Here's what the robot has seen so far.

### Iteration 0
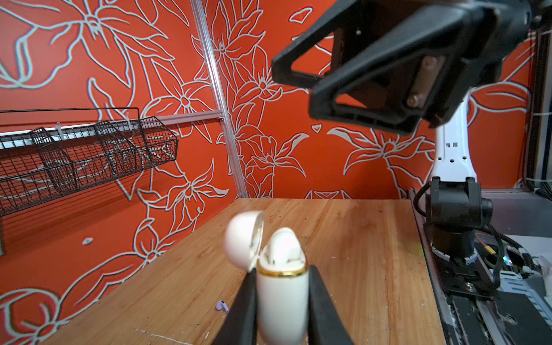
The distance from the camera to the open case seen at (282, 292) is 70 mm.
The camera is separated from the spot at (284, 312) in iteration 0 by 70 mm.
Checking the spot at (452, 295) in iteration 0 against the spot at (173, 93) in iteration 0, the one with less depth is the spot at (452, 295) in iteration 0.

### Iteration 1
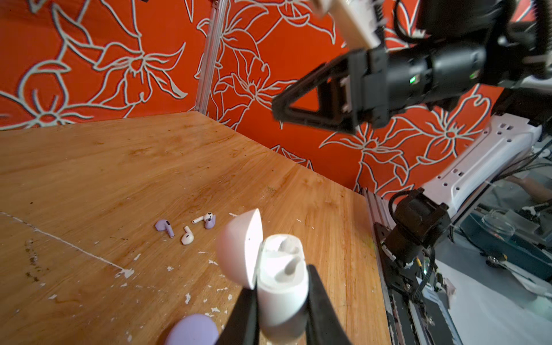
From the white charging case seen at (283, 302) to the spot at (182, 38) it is 777 mm.
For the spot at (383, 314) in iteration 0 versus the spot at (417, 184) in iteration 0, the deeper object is the spot at (417, 184) in iteration 0.

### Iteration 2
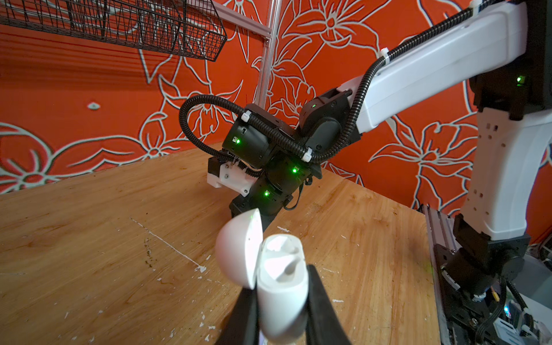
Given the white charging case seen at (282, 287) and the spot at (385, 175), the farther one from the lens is the spot at (385, 175).
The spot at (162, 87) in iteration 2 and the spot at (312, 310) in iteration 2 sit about 630 mm from each other.
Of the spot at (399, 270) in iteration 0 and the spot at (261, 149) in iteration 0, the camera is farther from the spot at (261, 149) in iteration 0.
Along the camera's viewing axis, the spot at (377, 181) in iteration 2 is 727 mm out.
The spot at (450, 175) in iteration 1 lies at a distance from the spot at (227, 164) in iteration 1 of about 494 mm.
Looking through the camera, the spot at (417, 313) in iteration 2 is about 320 mm away.
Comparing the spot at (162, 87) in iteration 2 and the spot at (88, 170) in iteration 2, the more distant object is the spot at (162, 87) in iteration 2.
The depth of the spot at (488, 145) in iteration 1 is 349 mm.
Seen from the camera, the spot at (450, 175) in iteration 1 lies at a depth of 374 mm.
